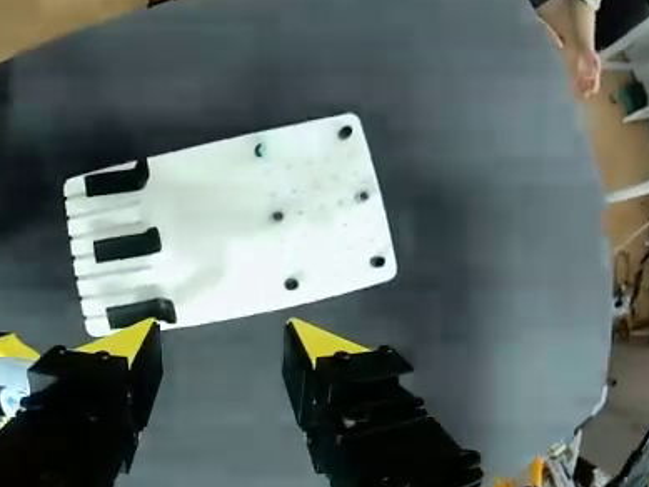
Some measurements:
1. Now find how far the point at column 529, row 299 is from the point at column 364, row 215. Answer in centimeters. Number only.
23.8
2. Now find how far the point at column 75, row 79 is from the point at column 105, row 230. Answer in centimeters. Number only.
18.0
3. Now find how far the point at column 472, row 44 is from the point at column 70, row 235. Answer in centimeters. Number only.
50.8
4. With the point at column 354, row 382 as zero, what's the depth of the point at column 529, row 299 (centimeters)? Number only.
28.6
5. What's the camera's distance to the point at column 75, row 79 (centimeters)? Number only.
28.0
